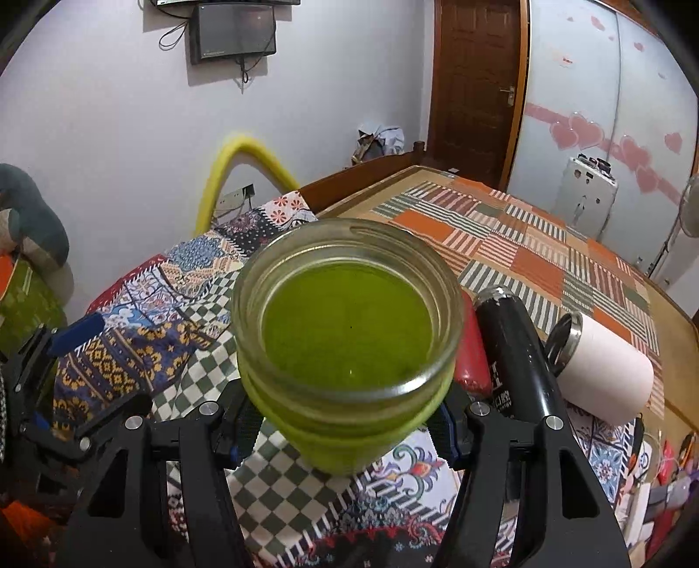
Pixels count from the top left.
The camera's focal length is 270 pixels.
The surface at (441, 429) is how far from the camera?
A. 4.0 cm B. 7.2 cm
B.
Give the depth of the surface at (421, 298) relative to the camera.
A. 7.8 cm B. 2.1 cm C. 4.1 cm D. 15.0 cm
A.
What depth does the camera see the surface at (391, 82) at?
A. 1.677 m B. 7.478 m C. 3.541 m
A.
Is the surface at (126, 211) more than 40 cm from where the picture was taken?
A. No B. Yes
B.
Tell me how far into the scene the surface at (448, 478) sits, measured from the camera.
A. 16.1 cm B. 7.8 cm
A.
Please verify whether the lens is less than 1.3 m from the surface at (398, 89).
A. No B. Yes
A.
